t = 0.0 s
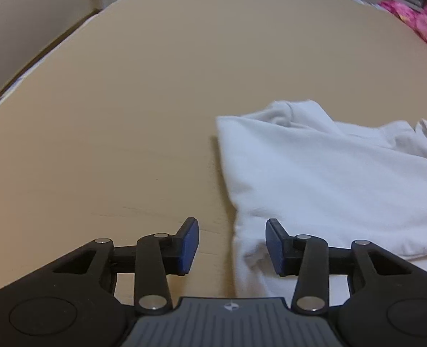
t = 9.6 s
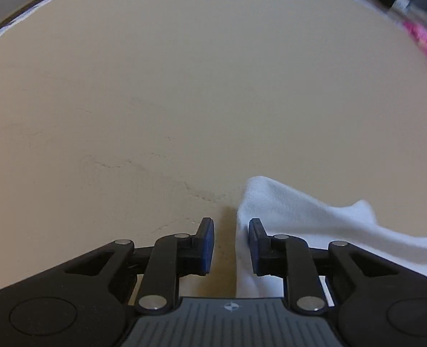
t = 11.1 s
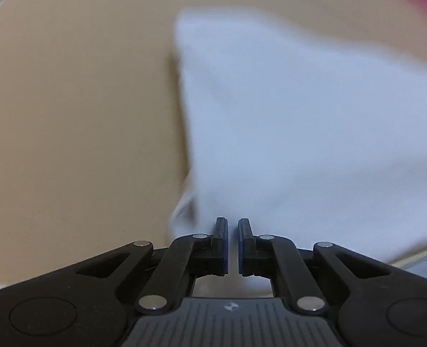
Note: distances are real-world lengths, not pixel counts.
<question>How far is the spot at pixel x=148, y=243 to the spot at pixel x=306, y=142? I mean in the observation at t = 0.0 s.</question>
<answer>approx 19.1 cm</answer>
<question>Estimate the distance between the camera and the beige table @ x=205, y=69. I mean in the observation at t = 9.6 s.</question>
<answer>Estimated at 28.5 cm.</answer>
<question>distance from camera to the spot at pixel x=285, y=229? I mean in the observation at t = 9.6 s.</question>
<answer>Its depth is about 18.4 cm.</answer>
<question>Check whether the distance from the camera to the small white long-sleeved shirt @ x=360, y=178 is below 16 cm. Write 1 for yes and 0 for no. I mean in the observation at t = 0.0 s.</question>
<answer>0</answer>
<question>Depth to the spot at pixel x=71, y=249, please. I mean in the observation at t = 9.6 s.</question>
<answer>It's about 15.0 cm away.</answer>
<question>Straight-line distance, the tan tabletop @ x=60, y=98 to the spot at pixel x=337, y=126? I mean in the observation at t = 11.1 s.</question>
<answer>Best guess: 24.3 cm.</answer>
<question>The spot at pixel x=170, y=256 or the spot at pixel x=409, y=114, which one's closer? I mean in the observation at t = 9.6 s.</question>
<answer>That's the spot at pixel x=170, y=256.</answer>
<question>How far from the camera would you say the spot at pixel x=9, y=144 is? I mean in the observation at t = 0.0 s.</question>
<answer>Somewhere near 26.7 cm.</answer>
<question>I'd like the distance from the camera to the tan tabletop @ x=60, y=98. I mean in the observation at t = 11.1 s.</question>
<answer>Somewhere near 20.6 cm.</answer>
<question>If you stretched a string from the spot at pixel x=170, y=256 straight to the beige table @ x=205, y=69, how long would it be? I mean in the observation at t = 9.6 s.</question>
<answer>They're about 24.2 cm apart.</answer>
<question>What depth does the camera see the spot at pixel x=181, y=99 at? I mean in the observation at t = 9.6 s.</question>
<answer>Looks like 24.9 cm.</answer>
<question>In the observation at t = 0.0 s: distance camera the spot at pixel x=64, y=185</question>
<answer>Close to 23.8 cm.</answer>
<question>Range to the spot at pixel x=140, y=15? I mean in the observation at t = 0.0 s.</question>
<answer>It's about 56.6 cm away.</answer>
